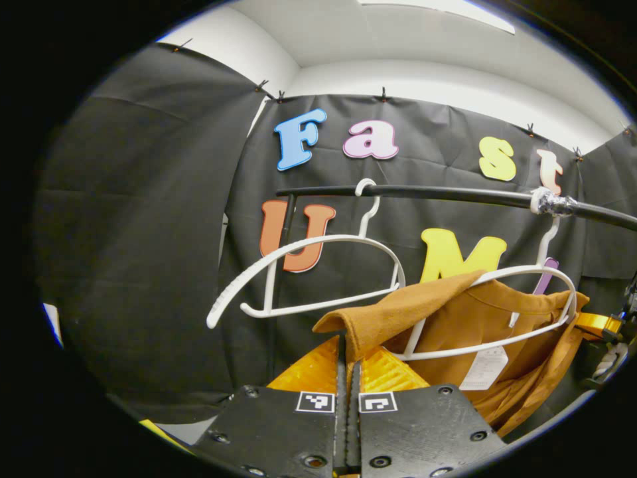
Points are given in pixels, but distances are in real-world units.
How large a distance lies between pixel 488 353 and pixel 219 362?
1.020 m

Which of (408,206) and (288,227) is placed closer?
(288,227)

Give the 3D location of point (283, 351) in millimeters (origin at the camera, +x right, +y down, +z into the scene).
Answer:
(-173, 537, 793)

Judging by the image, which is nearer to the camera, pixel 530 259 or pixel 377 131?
pixel 530 259

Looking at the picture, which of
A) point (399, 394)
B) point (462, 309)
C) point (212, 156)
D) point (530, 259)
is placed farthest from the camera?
point (212, 156)

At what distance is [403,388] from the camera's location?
0.068 m

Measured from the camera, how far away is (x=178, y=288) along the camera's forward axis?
2.152ft

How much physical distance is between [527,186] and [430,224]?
1.523ft

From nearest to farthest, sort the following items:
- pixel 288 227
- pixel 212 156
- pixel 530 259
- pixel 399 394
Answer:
pixel 399 394
pixel 288 227
pixel 530 259
pixel 212 156

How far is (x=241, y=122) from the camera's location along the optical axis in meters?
0.778

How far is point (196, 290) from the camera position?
28.24 inches

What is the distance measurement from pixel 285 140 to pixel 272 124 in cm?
15.7

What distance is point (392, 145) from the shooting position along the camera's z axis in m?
0.698

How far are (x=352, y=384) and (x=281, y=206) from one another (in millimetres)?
794

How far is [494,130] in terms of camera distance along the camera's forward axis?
54.7cm

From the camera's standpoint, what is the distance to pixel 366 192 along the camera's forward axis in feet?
0.850

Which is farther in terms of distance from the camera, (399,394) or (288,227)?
(288,227)

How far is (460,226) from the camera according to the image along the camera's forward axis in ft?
1.970

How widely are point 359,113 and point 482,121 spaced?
0.546 meters

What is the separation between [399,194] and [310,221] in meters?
0.555

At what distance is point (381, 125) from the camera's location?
28.30 inches

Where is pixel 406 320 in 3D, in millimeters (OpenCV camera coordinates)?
(53, 58, 117)

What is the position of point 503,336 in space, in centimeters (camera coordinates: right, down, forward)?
(16.8, 10.6, 12.3)
